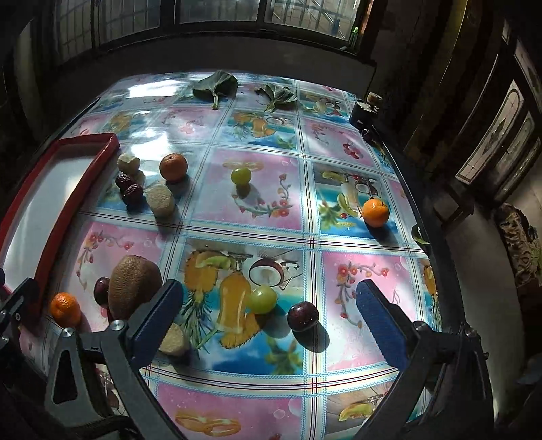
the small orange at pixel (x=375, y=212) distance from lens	9.0 in
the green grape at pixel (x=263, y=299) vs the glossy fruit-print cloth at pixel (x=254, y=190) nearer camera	the green grape
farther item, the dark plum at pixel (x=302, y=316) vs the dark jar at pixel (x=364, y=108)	the dark jar
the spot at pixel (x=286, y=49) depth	35.9 in
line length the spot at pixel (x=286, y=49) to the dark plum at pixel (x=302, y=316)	52.7 in
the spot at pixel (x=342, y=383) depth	5.5 in
